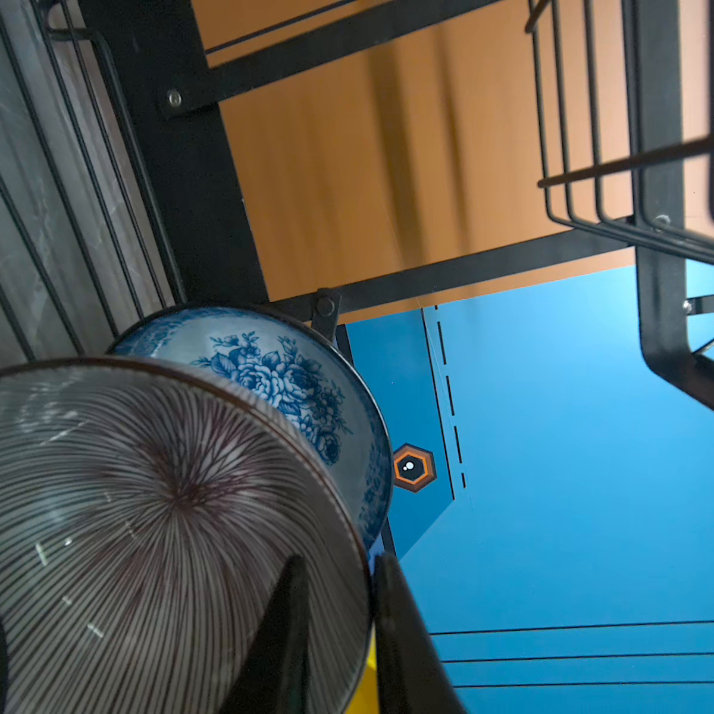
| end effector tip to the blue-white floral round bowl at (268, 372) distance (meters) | 0.11 |
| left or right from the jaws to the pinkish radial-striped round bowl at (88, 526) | left |
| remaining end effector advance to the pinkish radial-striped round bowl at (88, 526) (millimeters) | 24 |
